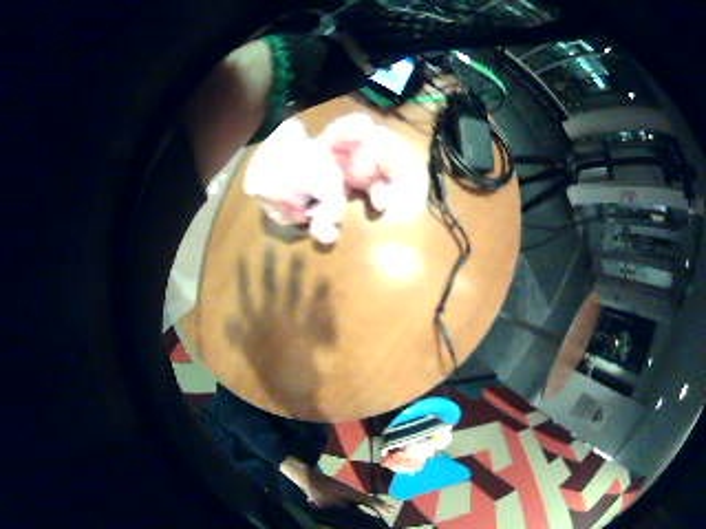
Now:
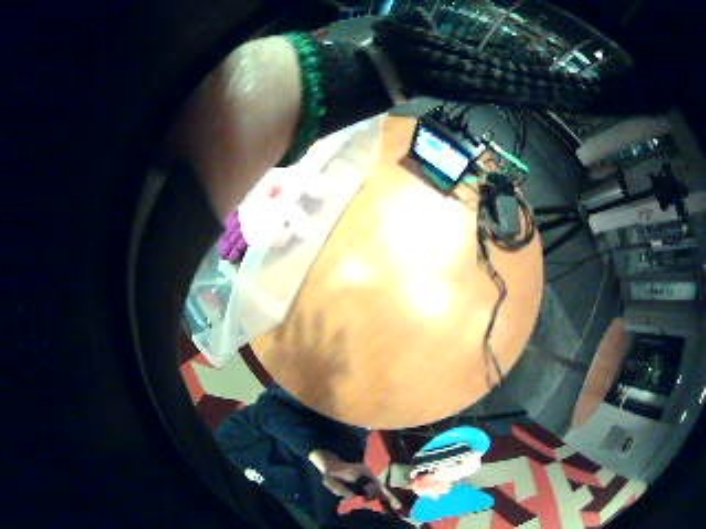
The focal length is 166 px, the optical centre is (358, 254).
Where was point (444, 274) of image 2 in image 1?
[381, 221]
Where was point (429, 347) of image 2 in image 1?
[364, 323]
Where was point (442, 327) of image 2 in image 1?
[381, 296]
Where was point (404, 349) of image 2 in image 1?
[331, 328]
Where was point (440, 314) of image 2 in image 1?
[376, 278]
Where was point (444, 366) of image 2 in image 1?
[389, 346]
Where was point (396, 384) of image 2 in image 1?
[328, 370]
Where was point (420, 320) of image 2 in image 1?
[348, 289]
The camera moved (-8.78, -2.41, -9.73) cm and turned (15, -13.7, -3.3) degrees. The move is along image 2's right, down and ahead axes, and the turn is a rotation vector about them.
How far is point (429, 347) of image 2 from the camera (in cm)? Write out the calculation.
Same point in image 1: (364, 323)
Lens distortion: too large to triangulate
Depth by eye ≈ 29.2 cm
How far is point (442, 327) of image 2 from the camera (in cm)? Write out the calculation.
Same point in image 1: (381, 296)
Lens distortion: too large to triangulate
Depth by eye ≈ 29.6 cm
